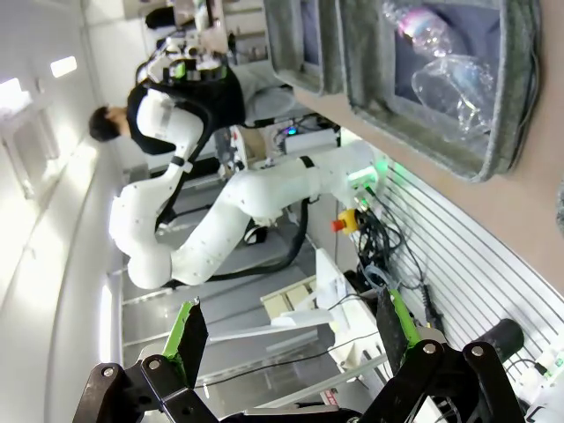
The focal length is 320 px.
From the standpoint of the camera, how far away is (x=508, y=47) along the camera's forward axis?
202 mm

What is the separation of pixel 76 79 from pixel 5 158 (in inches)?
101.62

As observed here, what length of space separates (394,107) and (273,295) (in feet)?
8.62

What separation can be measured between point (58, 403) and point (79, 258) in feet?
4.88

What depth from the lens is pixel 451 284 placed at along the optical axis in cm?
67.3

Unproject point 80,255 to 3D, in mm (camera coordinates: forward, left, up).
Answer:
(2665, 1890, -342)

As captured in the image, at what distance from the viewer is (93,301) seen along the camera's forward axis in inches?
103.00

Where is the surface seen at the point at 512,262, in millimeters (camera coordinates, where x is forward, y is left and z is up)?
(482, -429, -79)

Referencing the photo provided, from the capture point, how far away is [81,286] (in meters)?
2.48

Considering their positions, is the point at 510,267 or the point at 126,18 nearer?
the point at 510,267

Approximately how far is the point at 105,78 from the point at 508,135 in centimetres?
600.0

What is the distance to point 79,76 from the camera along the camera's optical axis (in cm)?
377.8

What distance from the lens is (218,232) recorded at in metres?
0.81

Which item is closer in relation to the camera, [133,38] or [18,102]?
[18,102]

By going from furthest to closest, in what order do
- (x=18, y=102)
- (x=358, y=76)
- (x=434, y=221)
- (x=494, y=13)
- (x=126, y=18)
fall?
(x=126, y=18), (x=18, y=102), (x=434, y=221), (x=358, y=76), (x=494, y=13)

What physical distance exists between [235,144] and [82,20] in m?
4.50

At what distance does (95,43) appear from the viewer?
4.35m

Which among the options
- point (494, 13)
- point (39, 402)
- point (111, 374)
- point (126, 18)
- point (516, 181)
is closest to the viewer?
point (111, 374)

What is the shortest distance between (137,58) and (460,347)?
5.84m

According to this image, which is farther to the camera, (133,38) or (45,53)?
(133,38)

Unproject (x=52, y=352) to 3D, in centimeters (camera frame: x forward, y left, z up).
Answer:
(165.9, 152.8, -90.1)

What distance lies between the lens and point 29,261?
1773mm

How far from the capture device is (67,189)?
276.2 cm
